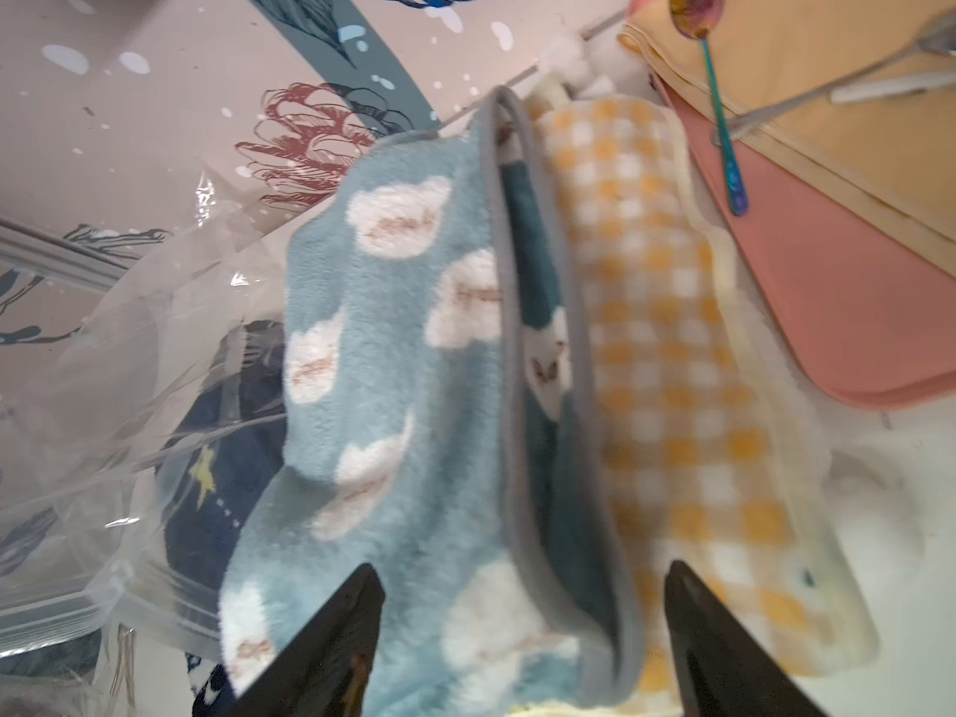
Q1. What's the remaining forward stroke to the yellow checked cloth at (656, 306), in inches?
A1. 4.9 in

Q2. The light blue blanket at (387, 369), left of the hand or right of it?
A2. Left

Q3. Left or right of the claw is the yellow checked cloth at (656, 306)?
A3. Right

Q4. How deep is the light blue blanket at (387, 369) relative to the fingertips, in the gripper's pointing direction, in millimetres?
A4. 117 mm

